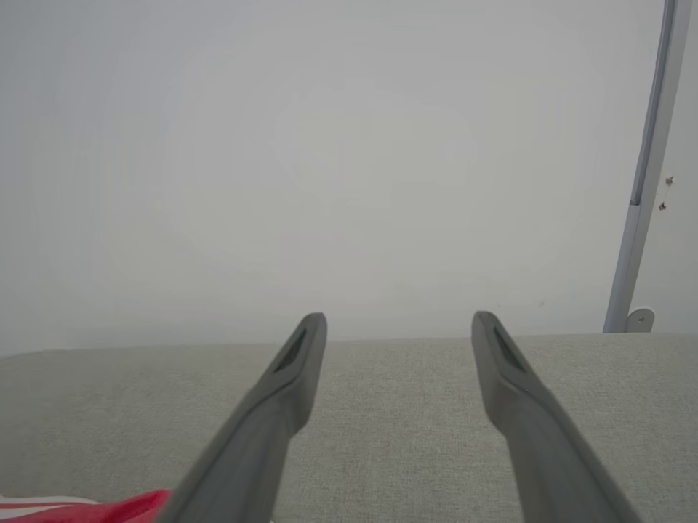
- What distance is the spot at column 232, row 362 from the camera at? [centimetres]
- Roughly 45 cm.
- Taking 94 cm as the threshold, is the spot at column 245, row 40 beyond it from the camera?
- No.
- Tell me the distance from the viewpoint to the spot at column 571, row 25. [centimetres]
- Roughly 39 cm.
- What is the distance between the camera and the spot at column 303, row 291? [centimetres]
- Roughly 59 cm.
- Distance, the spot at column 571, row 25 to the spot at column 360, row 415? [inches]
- Roughly 19 in.
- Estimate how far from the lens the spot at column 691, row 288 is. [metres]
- Roughly 0.54 m.
